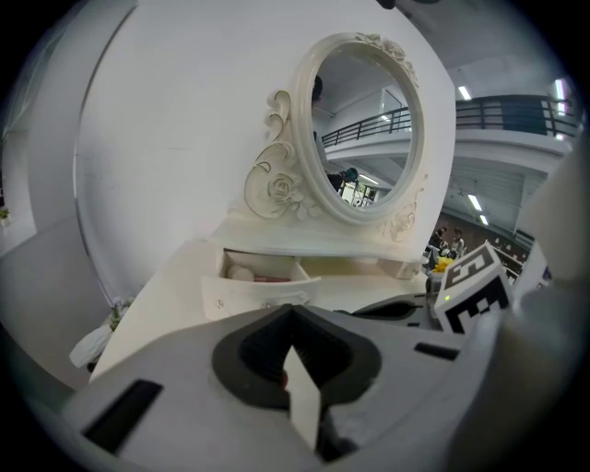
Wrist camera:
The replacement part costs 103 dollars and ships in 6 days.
Operator: The spot at (317,254) or the spot at (172,241), farther from camera?
Robot: the spot at (172,241)
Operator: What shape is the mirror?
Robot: Oval
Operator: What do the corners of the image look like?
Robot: Dark and rounded off
Operator: Could you check which is nearer to the camera, the spot at (367,208) or the spot at (256,183)?
Robot: the spot at (256,183)
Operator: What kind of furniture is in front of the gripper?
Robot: A white dressing table
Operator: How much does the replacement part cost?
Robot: 103 dollars
Operator: Measured from the camera, is the spot at (384,250) farther than the spot at (275,185)? Return a boolean.
Robot: true
Operator: depth of the spot at pixel (259,293)
[centimeters] Roughly is fine.
Robot: around 17 cm
